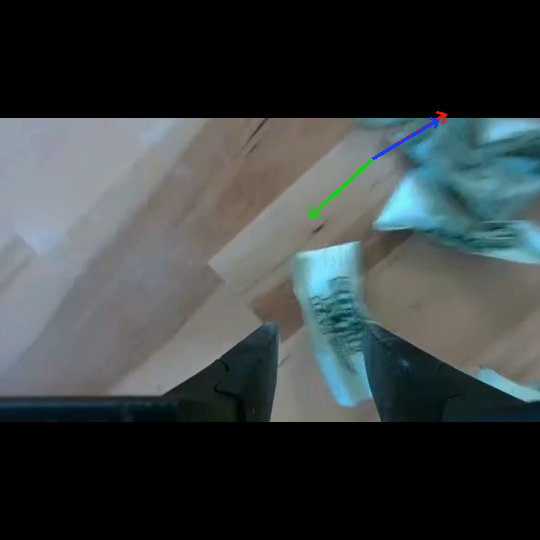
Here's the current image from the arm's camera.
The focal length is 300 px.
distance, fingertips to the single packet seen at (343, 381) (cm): 2
